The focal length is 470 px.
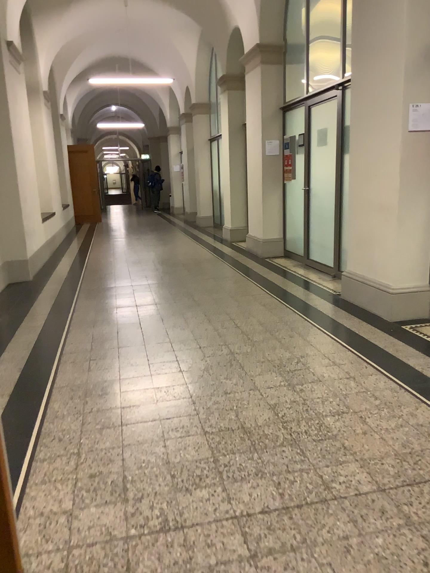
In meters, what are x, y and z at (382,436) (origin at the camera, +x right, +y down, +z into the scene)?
(0.80, 0.74, 2.25)

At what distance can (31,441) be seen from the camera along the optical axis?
233cm

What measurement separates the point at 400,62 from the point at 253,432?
116 inches

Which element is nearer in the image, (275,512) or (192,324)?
(275,512)

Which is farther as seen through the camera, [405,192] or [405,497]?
[405,192]

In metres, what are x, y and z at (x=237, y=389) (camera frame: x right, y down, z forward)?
(0.14, 0.65, 2.83)

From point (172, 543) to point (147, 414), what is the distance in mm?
956

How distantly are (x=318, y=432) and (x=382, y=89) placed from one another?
287 centimetres

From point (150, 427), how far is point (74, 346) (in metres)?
1.46

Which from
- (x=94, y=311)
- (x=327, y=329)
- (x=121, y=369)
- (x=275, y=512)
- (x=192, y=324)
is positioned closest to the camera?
(x=275, y=512)

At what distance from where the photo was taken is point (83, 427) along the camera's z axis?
2439 mm

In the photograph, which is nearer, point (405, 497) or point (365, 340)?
point (405, 497)

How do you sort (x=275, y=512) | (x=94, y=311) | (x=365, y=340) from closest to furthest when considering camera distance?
(x=275, y=512), (x=365, y=340), (x=94, y=311)

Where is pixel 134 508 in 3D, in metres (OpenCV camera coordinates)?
(-0.31, 0.88, 1.83)

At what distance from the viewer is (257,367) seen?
10.3 ft

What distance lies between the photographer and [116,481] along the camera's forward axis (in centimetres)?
199

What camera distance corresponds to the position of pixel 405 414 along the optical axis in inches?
96.4

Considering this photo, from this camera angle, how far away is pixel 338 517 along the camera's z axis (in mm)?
1734

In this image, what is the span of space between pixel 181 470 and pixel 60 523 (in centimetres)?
53

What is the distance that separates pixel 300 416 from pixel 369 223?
2342 mm

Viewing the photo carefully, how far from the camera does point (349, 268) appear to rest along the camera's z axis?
4754mm

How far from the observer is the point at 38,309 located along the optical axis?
15.7 ft

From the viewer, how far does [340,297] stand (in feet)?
15.5
